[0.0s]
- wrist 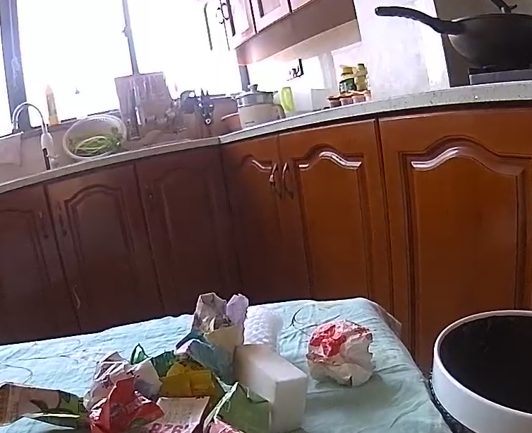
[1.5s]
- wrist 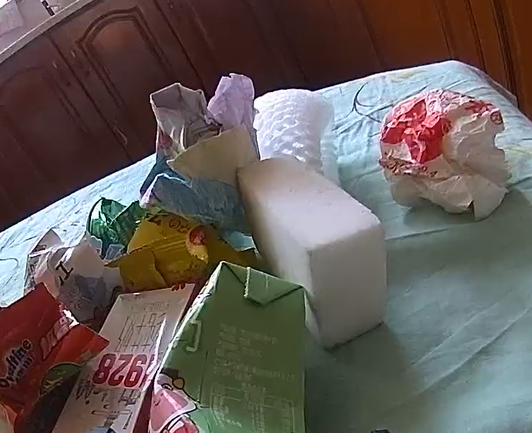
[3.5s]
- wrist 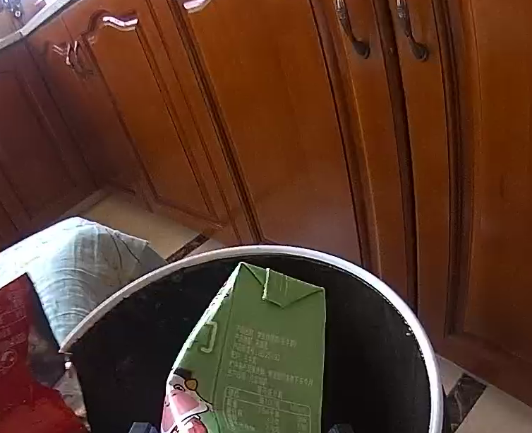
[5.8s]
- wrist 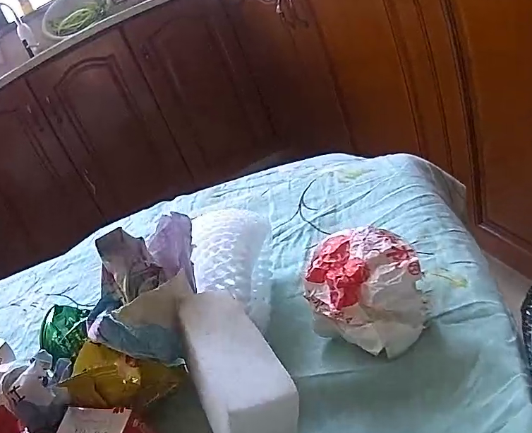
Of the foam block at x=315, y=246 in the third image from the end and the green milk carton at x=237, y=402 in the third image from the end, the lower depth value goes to the green milk carton.
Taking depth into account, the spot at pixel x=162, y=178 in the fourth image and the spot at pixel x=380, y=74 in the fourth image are 0.9m apart.
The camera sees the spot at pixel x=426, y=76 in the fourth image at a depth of 0.8m.
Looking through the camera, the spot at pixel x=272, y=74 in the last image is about 1.4m away.
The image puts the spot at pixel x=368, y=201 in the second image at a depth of 0.2m.
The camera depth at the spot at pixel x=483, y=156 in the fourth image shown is 0.7m.
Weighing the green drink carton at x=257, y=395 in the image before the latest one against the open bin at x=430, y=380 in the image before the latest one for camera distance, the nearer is the green drink carton.
